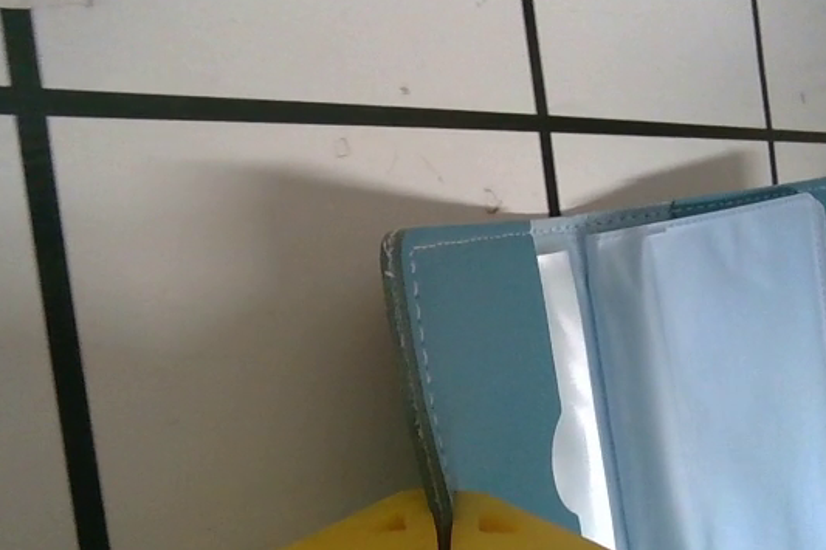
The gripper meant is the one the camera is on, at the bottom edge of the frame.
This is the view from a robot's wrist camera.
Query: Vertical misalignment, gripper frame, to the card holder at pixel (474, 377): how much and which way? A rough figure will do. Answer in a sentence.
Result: To line the gripper up with the card holder at pixel (474, 377) in its own frame, it must move 2 centimeters up.
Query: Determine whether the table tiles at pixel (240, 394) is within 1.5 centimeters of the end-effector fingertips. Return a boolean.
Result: false
